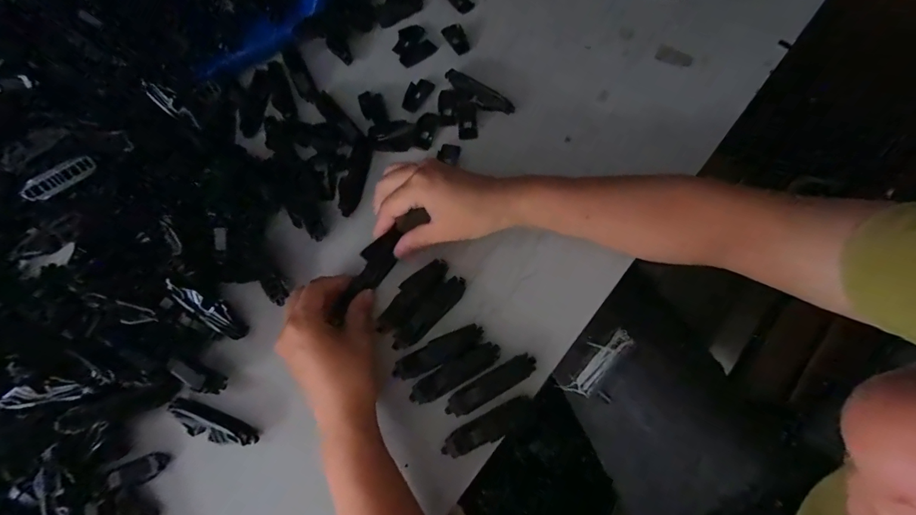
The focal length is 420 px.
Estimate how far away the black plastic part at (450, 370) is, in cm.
35.0
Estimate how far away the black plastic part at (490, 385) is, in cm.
34.7
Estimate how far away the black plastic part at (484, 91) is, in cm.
42.4
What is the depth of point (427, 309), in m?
0.36
